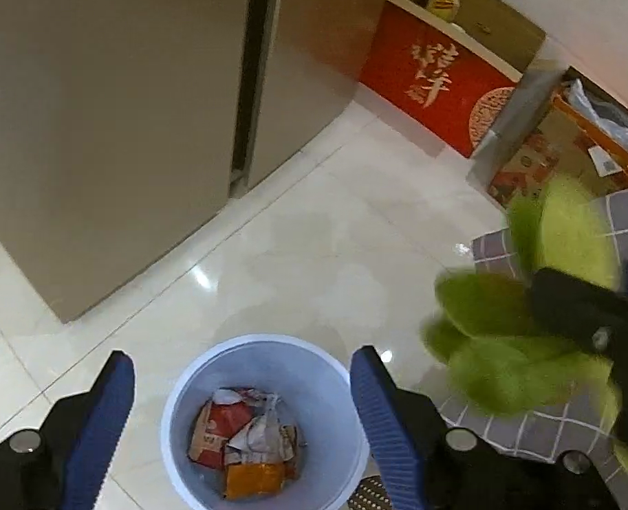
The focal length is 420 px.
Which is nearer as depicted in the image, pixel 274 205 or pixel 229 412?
pixel 229 412

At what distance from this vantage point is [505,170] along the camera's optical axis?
1.035m

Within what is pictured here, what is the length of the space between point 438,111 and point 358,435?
36.95 inches

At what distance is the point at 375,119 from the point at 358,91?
0.114 meters

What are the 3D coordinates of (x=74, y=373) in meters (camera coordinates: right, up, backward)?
(-0.415, -0.215, -0.642)

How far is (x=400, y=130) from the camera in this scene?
1.156 m

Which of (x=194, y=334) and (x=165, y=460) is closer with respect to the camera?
(x=165, y=460)

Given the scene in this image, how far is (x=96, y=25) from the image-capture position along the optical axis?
0.320m

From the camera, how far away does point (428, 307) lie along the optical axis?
89.4cm

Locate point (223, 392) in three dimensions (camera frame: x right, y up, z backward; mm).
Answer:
(-137, -217, -632)

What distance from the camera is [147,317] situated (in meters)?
0.733

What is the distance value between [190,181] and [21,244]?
0.321 m

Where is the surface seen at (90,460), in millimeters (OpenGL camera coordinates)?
(-46, -45, -74)

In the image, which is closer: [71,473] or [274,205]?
[71,473]

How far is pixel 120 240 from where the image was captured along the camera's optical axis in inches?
24.54

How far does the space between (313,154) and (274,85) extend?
1.157 ft

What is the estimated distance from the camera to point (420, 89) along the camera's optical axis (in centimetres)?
110.5

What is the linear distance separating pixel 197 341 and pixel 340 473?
370mm

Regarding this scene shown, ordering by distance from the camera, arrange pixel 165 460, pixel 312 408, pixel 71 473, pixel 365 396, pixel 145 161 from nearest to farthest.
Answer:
pixel 71 473
pixel 365 396
pixel 165 460
pixel 145 161
pixel 312 408

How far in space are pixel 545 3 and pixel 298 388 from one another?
3.738 feet

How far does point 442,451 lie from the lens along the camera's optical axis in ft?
0.258

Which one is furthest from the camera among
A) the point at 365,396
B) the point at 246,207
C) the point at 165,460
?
the point at 246,207

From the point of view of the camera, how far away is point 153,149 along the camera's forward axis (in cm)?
54.2
